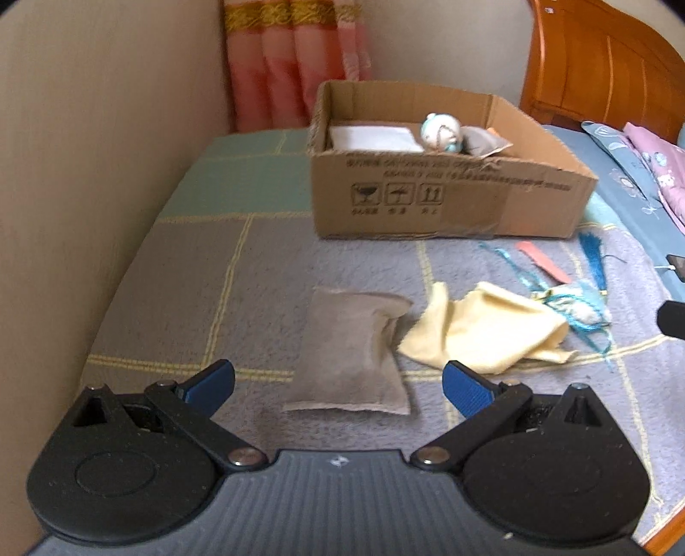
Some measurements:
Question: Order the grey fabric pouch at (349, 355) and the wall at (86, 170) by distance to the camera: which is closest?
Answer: The grey fabric pouch

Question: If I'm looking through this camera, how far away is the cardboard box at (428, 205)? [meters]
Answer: 0.230 meters

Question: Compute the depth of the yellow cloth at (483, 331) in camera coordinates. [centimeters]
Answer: 17.6 centimeters

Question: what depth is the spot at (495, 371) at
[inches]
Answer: 6.6 inches

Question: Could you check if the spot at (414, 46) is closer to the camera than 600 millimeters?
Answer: Nope

